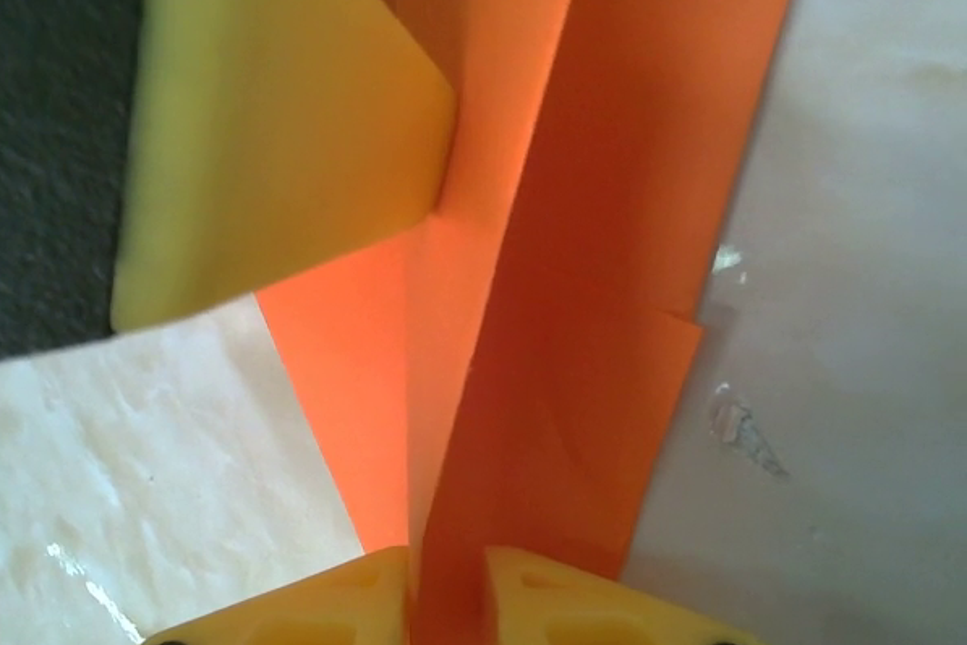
Does the yellow block @ column 292, row 122 lie left or right of the jaws?
A. right
B. left
=> B
Relative to my gripper, is the small scuff @ column 734, row 427 on the left or the right?
A. right
B. left
=> A
Tell me how far into the scene the small scuff @ column 734, row 427 sits, measured from the camera.
A. 8.0 cm
B. 4.4 cm
C. 14.8 cm
D. 27.3 cm
=> A
In the end effector frame, what up/down move lines me up with the yellow block @ column 292, row 122?
A. 6.6 cm up
B. 6.6 cm down
=> A
What's the z-distance of the yellow block @ column 292, row 122 from the camera?
A. 22.7 cm
B. 5.1 cm
C. 13.8 cm
D. 8.4 cm
=> B
